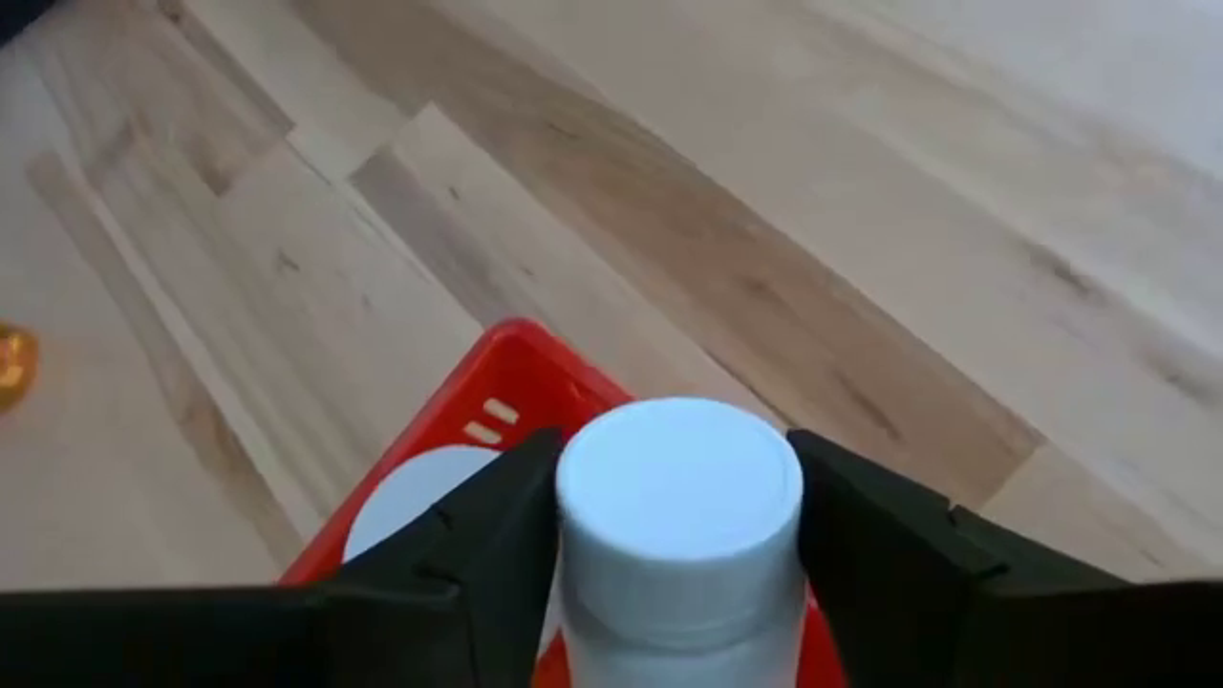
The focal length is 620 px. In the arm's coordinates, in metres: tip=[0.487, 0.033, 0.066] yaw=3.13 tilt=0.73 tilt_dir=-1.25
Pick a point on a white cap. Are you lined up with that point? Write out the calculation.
White cap: at (681, 488)
Where the gripper would land if lowered vertically: (680, 450)
Gap right in the image ~ 0.004 m
Gap up in the image ~ -0.009 m
Image right, in the arm's axes = (cos(yaw), sin(yaw)) = (cos(3.13), sin(3.13)) = (-1.000, 0.012)
Image up, in the arm's axes = (-sin(yaw), cos(yaw)) = (-0.012, -1.000)
Move = gap right * image right + gap up * image up = 0.004 * (-1.000, 0.012) + (-0.009) * (-0.012, -1.000) = (-0.004, 0.009) m
Target = tip + move = (0.487, 0.033) + (-0.004, 0.009) = (0.483, 0.042) m
Length of the move = sqrt((-0.004)**2 + 0.009**2) = 0.010 m
Lined up (within 0.02 m)? 0.010 < 0.02, so yes
